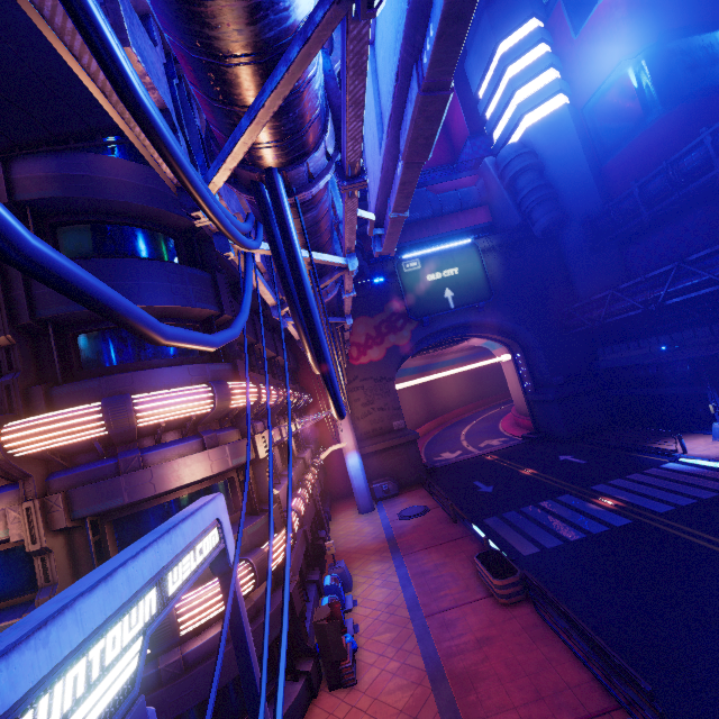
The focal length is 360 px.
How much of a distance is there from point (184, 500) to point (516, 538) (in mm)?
14587

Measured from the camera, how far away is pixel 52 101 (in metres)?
7.59

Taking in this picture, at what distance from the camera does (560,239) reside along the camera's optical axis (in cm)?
3209

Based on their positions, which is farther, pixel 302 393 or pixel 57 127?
pixel 302 393

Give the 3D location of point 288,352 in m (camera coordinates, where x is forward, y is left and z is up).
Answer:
(26.92, 5.34, 0.55)

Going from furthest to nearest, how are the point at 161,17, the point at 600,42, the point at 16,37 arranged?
the point at 600,42
the point at 16,37
the point at 161,17

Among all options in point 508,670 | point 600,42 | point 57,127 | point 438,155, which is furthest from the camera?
point 438,155

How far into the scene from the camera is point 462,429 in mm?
50406

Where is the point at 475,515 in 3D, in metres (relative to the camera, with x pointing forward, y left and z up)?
(20.48, -6.63, -8.87)

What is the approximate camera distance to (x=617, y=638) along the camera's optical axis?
9.84 metres

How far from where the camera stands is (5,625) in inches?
303

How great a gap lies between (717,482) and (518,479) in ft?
32.7

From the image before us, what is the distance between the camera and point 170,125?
3.97 meters

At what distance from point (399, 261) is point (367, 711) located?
92.1 ft

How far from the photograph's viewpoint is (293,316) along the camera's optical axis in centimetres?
536

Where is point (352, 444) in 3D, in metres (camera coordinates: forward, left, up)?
(26.53, 0.54, -6.26)

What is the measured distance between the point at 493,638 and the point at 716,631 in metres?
5.54

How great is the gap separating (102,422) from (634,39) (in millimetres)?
38193

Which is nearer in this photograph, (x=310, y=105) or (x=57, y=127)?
(x=310, y=105)

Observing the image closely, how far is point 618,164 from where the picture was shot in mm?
28266

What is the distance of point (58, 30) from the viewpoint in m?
2.28

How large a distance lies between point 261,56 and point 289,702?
528 inches
